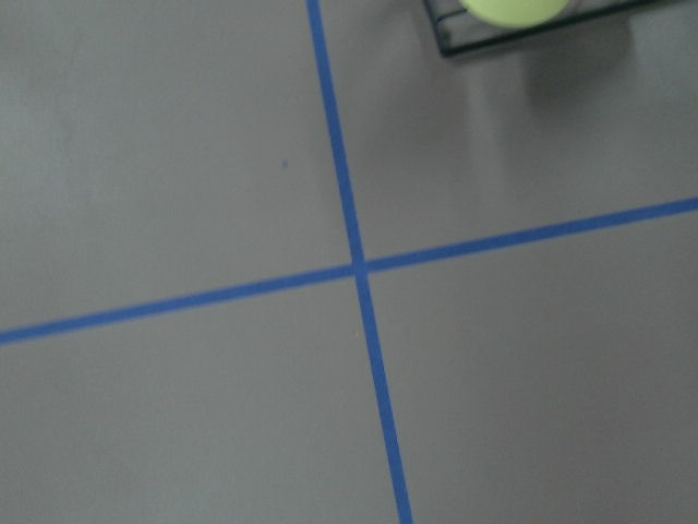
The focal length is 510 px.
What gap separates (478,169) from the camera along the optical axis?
15.63 inches

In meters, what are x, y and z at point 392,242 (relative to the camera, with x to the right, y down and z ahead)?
(0.034, -0.017, 0.397)

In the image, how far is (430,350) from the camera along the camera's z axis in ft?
1.287

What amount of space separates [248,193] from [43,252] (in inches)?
6.78

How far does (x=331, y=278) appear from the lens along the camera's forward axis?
0.397 metres

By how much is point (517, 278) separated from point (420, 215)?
0.090 metres

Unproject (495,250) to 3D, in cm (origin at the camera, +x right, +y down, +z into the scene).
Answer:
(11.4, -1.1, 39.4)

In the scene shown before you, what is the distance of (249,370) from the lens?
0.396 m

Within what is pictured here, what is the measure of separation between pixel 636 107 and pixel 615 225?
0.310 feet

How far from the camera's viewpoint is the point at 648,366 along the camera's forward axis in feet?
1.267

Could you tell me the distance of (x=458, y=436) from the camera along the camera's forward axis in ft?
1.275

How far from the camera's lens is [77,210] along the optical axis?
1.335 ft

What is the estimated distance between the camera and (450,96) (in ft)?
1.312

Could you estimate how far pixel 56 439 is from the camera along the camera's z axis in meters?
0.398

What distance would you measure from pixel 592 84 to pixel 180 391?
0.403 meters

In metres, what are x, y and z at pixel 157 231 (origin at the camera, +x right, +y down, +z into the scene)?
(-0.153, -0.026, 0.404)

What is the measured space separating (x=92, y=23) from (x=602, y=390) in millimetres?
500

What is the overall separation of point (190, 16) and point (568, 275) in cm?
36.5
